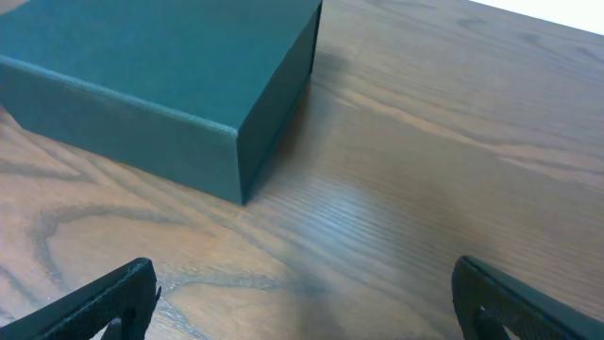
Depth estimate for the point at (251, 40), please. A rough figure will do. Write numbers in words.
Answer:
Eight inches.
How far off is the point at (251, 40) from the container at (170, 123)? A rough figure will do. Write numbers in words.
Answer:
Three inches.
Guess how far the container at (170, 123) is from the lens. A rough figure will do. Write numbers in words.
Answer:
Seven inches.
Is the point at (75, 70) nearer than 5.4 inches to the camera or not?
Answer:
No.
